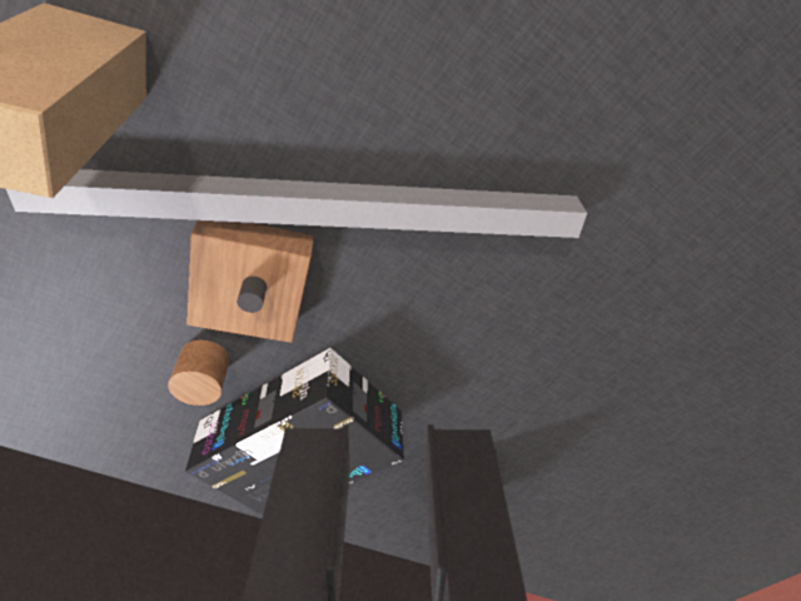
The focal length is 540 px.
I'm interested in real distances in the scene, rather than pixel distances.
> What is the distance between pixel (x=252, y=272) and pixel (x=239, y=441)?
11.7 centimeters
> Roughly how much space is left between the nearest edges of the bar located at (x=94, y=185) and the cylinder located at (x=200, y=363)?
9.6 centimeters
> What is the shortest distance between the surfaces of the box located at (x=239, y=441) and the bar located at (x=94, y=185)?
9.9 centimeters
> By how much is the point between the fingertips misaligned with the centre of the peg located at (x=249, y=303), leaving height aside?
9.4 centimeters
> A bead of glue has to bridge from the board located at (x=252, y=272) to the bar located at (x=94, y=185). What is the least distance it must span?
0.6 centimeters
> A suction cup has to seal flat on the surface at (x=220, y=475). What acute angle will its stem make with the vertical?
0 deg
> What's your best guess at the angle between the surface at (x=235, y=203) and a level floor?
0 deg
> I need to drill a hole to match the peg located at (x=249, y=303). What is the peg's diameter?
1.3 centimeters
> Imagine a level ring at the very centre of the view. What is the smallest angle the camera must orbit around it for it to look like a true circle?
40 deg
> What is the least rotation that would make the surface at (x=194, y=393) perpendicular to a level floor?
90 deg
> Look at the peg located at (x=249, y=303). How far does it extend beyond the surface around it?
1.4 centimeters
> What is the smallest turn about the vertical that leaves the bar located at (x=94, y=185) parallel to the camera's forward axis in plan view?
82 deg
